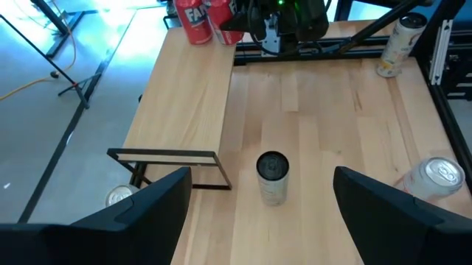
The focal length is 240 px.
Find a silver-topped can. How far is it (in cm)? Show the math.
Pixel: (433, 180)
Opposite edges: (419, 164), (443, 196)
Span in the image = sqrt((443 - 419)**2 + (196 - 164)**2) = 40 px
True span ~ 6.2 cm
Depth = focal length * true span / span in the image = 240 * 6.2 / 40 = 37.2 cm
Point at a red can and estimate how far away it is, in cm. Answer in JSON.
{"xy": [195, 10], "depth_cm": 51.5}
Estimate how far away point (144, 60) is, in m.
2.155
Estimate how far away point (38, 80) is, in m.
2.239
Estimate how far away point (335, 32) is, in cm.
74.8
